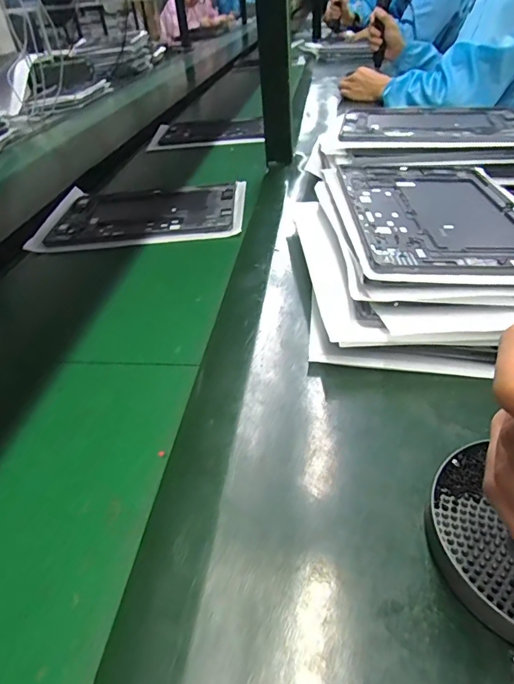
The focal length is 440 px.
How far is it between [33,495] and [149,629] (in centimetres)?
13.1

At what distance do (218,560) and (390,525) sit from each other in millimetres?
101

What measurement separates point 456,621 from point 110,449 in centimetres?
23.4

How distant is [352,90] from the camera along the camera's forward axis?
108.4cm

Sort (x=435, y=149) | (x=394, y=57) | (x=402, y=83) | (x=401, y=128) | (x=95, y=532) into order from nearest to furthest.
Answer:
1. (x=95, y=532)
2. (x=435, y=149)
3. (x=401, y=128)
4. (x=402, y=83)
5. (x=394, y=57)

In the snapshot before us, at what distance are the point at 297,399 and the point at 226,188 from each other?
1.466ft

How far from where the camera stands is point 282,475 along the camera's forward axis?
280 mm

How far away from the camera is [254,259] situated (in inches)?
19.24

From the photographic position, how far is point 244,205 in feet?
2.04

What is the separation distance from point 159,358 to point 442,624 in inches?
10.93

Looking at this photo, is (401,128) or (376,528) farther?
(401,128)

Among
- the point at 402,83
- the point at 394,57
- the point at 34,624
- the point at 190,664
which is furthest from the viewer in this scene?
the point at 394,57

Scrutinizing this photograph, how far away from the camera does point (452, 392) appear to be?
337mm

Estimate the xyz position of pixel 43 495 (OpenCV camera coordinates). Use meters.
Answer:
(-0.142, 0.103, 0.295)

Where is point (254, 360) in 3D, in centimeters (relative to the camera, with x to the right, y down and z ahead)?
(-0.2, 1.5, 36.1)

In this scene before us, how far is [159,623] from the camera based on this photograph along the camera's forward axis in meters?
0.22

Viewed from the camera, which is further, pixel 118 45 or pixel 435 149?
pixel 118 45

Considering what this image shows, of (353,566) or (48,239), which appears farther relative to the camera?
(48,239)

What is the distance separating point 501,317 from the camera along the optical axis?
1.153ft

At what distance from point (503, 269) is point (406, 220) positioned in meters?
0.11

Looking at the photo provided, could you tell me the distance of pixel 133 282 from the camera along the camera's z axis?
52.6 centimetres

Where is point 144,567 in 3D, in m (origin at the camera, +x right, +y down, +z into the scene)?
(-0.062, 0.125, 0.245)

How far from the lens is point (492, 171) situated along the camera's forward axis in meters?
0.56
